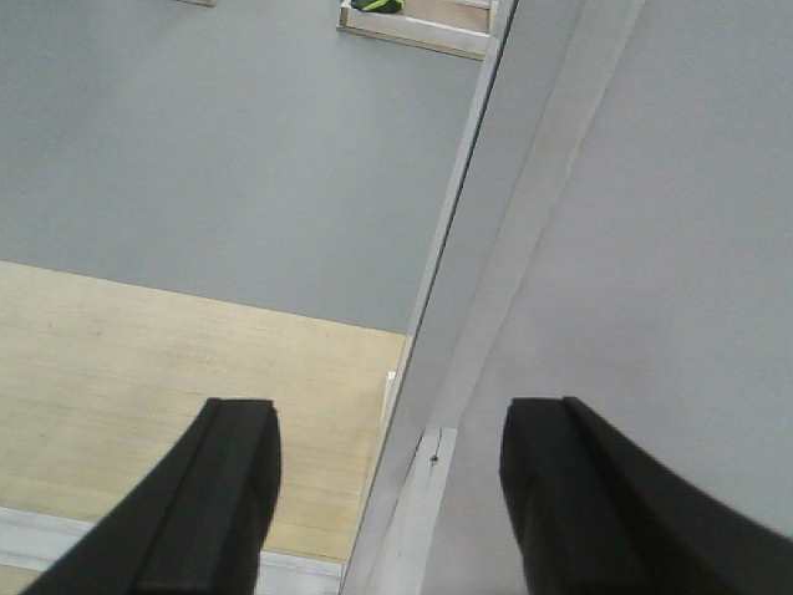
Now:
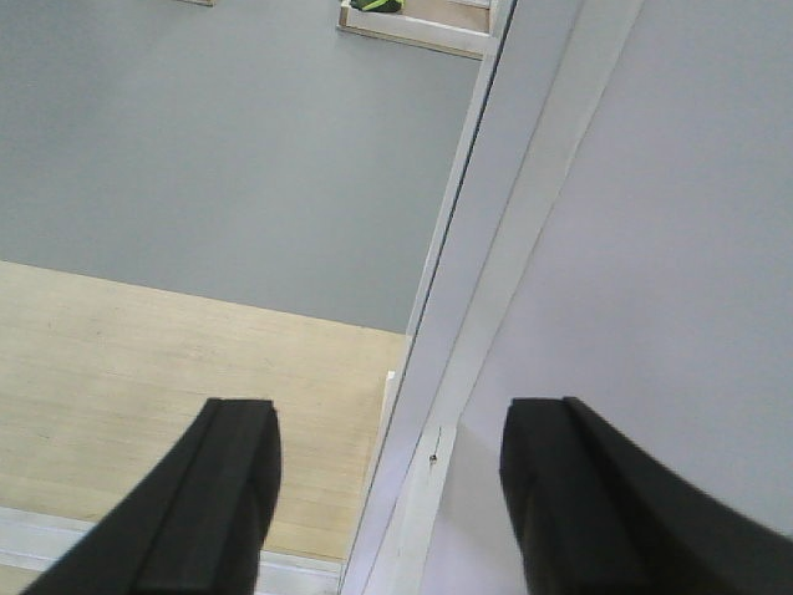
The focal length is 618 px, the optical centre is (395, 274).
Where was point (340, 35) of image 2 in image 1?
[340, 35]
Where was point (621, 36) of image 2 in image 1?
[622, 38]
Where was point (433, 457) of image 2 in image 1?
[434, 458]
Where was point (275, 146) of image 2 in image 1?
[275, 146]
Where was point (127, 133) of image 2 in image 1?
[127, 134]
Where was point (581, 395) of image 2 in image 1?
[581, 395]
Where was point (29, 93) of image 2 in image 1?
[29, 94]
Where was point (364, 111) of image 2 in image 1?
[364, 111]
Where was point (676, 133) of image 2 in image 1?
[677, 135]
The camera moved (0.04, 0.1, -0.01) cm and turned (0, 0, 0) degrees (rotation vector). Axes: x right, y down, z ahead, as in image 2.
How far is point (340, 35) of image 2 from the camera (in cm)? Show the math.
Match in image 1: (340, 35)
Lens distortion: small
Corrected for the turn = (340, 35) rotated by (0, 0, 0) degrees = (340, 35)
Shift in x = 340 - 340 = 0 px, too small to triangulate
Estimated depth ≈ 242.6 cm
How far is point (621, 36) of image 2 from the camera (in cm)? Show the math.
Match in image 1: (622, 38)
Lens distortion: small
Corrected for the turn = (622, 38) rotated by (0, 0, 0) degrees = (622, 38)
Shift in y = 38 - 36 = 2 px, too small to triangulate
Estimated depth ≈ 32.4 cm
